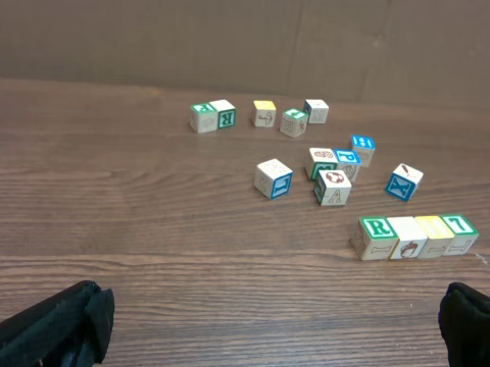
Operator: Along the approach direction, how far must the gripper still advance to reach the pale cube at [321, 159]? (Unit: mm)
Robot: Around 302 mm to go.
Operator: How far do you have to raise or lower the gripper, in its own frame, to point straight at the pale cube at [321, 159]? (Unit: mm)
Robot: Go 77 mm down.
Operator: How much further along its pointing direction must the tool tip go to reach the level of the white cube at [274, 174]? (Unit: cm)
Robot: 26.0 cm in the pointing direction.
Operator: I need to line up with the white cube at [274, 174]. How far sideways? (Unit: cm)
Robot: That's 1.0 cm right.
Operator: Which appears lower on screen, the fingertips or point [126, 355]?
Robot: In the shot, point [126, 355] appears lower than the fingertips.
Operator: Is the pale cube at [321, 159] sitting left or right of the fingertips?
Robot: Right.
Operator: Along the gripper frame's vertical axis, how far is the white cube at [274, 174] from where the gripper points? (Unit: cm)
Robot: It's 7.8 cm down.
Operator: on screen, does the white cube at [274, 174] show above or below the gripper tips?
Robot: The white cube at [274, 174] appears above the gripper tips in the image.
